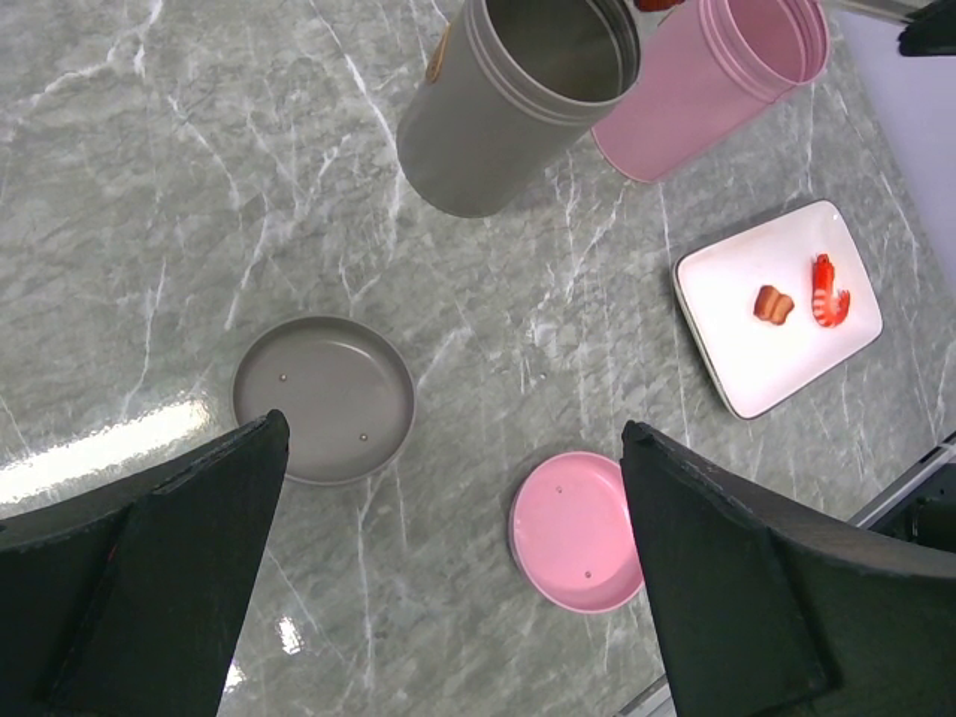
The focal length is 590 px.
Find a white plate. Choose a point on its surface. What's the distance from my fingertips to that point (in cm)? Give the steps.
Where the fingertips would meet: at (452, 431), depth ≈ 14.9 cm
White plate: at (762, 362), depth ≈ 54.0 cm
Ahead = object depth − fingertip depth = 54.0 − 14.9 = 39.1 cm
Right of the fingertips ≈ 27.2 cm
Down from the fingertips ≈ -1.8 cm
Straight-line distance = √(ahead² + right² + down²) = √(39.1² + 27.2² + (-1.8)²) = 47.7 cm
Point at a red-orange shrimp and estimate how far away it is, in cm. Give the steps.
Location: (831, 306)
Edge pixels: (831, 263), (831, 326)
Size in pixels = 326 − 263 = 63 px
True size ≈ 6.3 cm
Depth = focal length × true size / size in pixels = 590 × 6.3 / 63 = 59.0 cm
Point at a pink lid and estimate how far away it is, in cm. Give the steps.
Location: (572, 538)
Edge pixels: (555, 457), (588, 612)
Size in pixels = √((588 − 555)² + (612 − 457)²) = 158 px
True size ≈ 11.0 cm
Depth = focal length × true size / size in pixels = 590 × 11.0 / 158 = 41.1 cm
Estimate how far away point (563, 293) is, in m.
0.480
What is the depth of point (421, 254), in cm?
43.4
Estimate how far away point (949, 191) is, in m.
0.714
